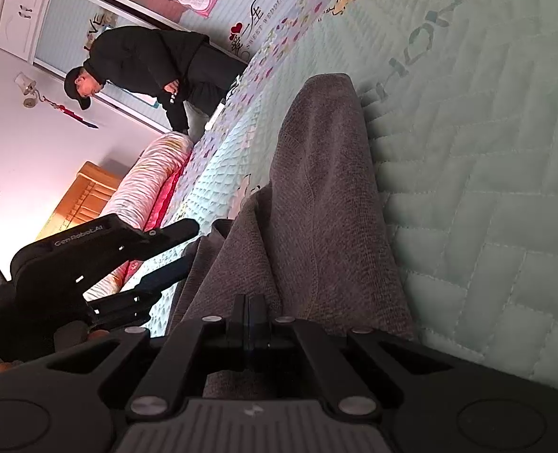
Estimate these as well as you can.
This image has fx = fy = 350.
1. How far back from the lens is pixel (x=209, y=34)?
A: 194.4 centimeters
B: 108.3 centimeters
A
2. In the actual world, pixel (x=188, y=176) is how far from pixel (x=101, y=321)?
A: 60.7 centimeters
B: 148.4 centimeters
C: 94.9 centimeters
C
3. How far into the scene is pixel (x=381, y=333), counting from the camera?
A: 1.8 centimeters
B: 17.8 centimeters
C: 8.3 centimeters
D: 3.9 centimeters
C
